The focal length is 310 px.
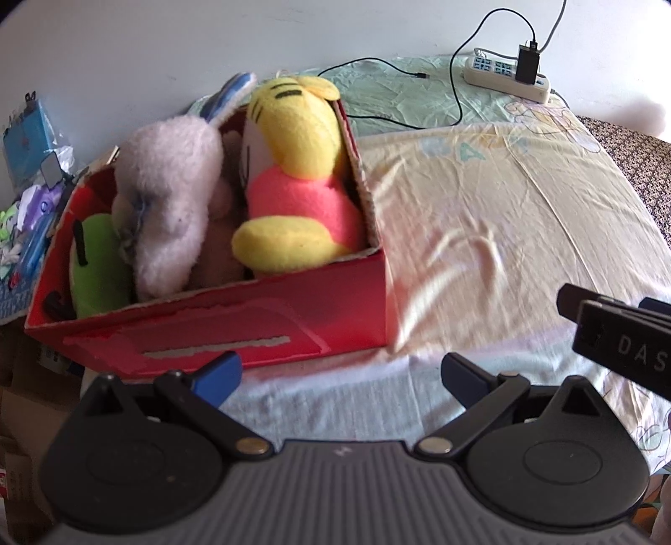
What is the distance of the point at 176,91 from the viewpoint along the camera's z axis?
21.28 inches

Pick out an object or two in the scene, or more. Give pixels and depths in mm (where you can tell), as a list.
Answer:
- bed (482, 218): 302 mm
- black cable (455, 90)
- yellow bear (294, 185): 169 mm
- red box (260, 331): 187 mm
- pale bunny (172, 206): 141 mm
- power strip (508, 78): 413 mm

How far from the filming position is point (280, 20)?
1.480 feet

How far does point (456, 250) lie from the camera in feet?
0.940

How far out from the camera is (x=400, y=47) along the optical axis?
523 mm

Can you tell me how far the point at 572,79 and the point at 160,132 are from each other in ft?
3.023

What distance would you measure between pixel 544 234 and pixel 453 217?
0.345ft

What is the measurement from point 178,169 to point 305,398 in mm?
187

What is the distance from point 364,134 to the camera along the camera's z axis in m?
0.398

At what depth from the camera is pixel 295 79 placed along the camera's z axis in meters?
0.180

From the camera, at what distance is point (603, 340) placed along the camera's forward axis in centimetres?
7.9

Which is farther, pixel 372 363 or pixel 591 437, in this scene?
pixel 372 363

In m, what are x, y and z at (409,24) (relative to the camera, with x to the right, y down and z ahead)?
(0.129, -0.523, 0.474)

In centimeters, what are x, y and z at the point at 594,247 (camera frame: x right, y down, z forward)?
(27.7, -3.5, 26.6)

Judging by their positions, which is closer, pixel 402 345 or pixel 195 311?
pixel 195 311

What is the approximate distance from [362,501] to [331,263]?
0.108 m

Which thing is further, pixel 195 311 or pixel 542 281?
pixel 542 281

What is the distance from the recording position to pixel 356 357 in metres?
0.244
